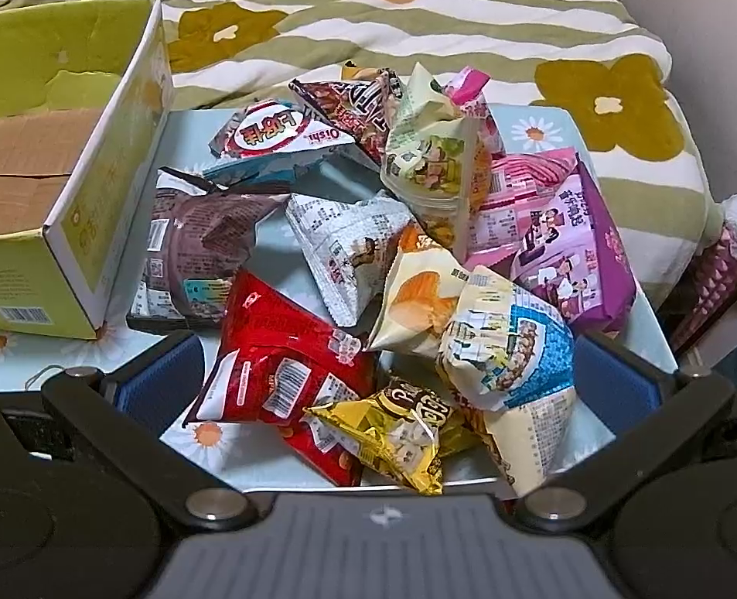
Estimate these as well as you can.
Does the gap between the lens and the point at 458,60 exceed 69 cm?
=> Yes
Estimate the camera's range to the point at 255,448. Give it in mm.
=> Around 370 mm
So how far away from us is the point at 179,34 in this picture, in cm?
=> Around 97.8 cm
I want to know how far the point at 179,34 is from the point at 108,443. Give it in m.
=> Around 1.095 m
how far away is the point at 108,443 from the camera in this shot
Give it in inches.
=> Around 2.9 in
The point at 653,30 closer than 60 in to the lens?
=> Yes
